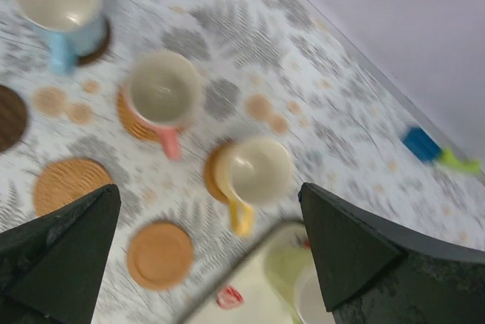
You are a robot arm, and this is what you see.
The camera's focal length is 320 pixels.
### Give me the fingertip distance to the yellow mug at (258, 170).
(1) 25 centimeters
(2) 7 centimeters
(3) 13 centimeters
1

